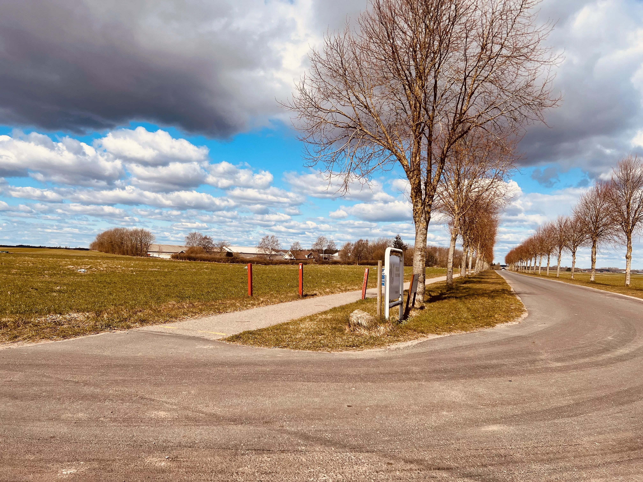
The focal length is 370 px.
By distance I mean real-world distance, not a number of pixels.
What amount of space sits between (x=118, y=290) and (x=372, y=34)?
45.2 feet

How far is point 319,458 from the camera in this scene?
9.98 feet

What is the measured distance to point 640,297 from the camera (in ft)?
65.0

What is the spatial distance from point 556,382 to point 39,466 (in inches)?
229

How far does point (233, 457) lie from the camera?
3025 millimetres

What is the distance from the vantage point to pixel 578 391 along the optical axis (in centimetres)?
476

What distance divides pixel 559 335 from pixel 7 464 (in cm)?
961

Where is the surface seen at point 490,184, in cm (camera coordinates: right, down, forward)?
(999, -331, 2197)

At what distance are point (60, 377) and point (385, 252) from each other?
6741mm

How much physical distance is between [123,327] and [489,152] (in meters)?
18.4

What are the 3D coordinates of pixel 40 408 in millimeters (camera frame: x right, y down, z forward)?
(-2910, 1734, 3854)

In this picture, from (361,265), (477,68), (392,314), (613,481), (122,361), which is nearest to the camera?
(613,481)

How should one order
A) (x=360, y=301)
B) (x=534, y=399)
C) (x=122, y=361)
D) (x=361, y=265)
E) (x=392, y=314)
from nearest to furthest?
(x=534, y=399), (x=122, y=361), (x=392, y=314), (x=360, y=301), (x=361, y=265)

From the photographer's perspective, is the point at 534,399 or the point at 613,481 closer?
the point at 613,481

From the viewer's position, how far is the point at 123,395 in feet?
14.0

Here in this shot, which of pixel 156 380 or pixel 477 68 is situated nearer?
pixel 156 380

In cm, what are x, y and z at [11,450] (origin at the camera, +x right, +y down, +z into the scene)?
(-253, 171, 304)

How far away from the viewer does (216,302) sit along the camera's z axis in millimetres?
13148

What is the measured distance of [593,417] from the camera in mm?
3971

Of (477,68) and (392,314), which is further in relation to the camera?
(477,68)

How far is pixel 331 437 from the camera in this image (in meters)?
3.39

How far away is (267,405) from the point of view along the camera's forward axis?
406 centimetres

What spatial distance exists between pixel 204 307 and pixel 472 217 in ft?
75.5
